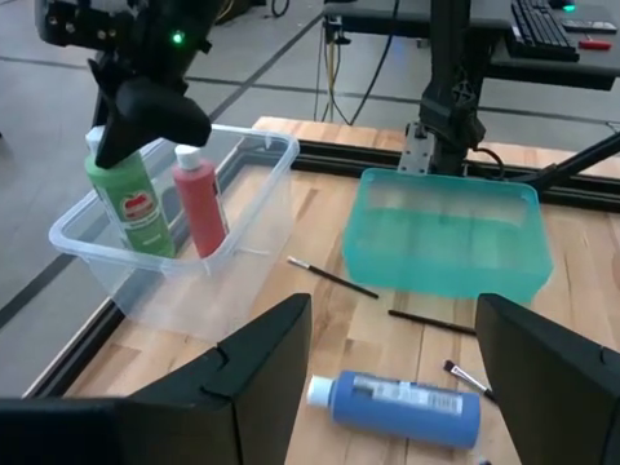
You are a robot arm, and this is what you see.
If the red bottle seen at (198, 203) is the target, is a rightward correction in the camera view the wrong move?
Answer:
yes
Would a gripper starting at the right edge of the image have more or less risk of hitting the green bottle seen at (133, 198) than one at the left edge?
Answer:
less
Would the green bottle seen at (133, 198) get closer to the centre if the camera's view shifted left?
Answer:
yes
